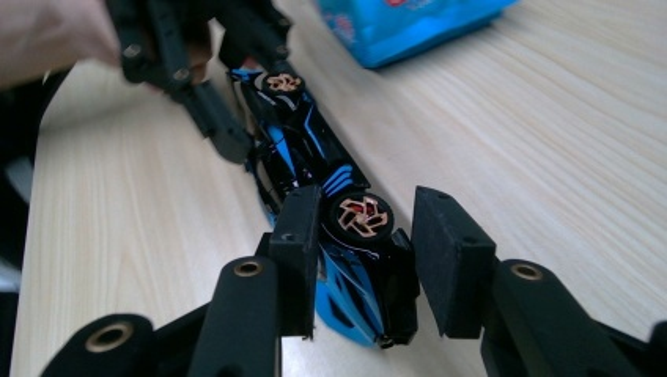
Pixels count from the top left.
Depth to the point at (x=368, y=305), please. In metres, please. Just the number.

0.098

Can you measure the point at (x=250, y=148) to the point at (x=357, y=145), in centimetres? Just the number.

7.8

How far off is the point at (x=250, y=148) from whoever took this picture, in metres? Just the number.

0.166

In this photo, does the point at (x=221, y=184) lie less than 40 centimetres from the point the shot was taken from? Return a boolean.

true

